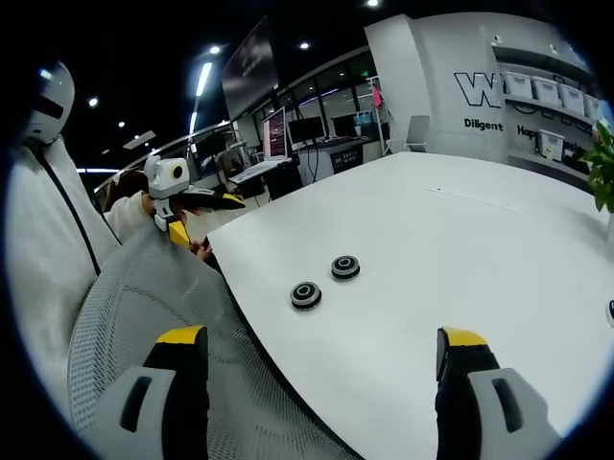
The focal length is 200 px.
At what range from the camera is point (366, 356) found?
187 millimetres

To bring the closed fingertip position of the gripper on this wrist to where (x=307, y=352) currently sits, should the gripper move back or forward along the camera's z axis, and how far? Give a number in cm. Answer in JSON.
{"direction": "forward", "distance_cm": 8.5}

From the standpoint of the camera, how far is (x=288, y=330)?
0.244 m

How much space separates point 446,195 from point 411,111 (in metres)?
2.251

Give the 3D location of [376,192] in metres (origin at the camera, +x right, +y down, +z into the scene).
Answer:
(0.186, -0.133, 0.596)

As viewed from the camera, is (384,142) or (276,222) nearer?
(276,222)

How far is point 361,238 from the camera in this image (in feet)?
1.293

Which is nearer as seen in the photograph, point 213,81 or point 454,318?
point 454,318

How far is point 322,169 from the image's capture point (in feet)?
7.665

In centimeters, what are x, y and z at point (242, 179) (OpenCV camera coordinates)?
(-30.8, -23.4, 78.9)

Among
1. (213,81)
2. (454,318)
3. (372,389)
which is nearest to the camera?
(372,389)

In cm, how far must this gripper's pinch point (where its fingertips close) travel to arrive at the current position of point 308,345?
11.7

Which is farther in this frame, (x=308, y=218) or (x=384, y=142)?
(x=384, y=142)

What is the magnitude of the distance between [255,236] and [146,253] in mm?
306

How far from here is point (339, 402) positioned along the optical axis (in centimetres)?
14.7

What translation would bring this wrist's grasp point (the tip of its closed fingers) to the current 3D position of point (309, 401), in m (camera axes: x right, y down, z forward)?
(-0.011, 0.105, 0.029)

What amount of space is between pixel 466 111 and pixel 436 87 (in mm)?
457

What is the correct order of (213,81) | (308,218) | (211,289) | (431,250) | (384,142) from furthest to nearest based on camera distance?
(213,81) → (384,142) → (308,218) → (211,289) → (431,250)

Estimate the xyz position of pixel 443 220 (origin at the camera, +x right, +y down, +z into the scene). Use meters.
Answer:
(0.274, -0.032, 0.376)

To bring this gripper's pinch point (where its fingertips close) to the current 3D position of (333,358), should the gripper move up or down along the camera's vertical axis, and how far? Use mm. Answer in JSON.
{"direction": "down", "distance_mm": 75}

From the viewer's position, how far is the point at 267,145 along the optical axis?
3.283 feet

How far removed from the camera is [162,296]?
0.214 metres

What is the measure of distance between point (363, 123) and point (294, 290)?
2844 millimetres

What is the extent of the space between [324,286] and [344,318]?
0.235ft

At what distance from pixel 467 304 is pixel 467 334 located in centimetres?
17.6

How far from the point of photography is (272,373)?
0.204m

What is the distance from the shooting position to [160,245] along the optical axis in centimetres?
27.0
